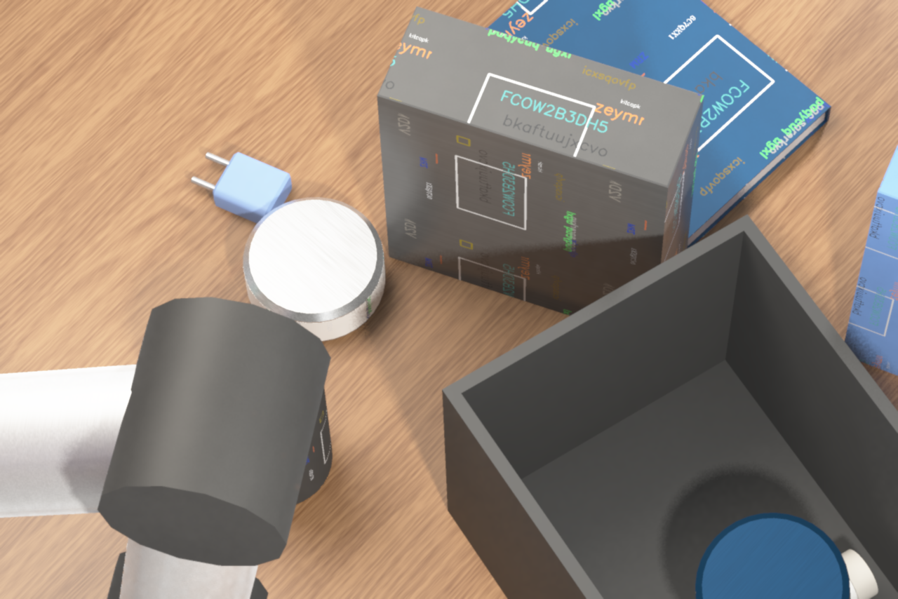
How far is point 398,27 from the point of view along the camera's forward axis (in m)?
1.987

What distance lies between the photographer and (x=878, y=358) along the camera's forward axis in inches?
73.35

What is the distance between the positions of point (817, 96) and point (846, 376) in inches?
11.60

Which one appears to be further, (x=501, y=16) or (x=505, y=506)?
(x=501, y=16)

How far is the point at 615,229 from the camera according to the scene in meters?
1.773

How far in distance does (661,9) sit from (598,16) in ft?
0.132

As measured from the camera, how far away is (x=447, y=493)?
1.812 m

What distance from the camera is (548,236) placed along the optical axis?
181.1cm

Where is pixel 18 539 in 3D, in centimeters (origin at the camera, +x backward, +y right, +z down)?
(-183.4, -25.3, 14.2)

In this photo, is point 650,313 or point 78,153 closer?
point 650,313

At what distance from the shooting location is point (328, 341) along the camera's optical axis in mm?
1889

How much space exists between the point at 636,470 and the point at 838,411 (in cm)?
15.5

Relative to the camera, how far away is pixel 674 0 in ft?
6.468

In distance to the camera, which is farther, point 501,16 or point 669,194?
point 501,16

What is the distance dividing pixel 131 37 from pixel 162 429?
2.299 feet

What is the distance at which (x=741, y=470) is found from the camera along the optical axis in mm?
1843

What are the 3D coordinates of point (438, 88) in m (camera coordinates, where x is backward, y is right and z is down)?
(-1.738, -0.006, -0.118)
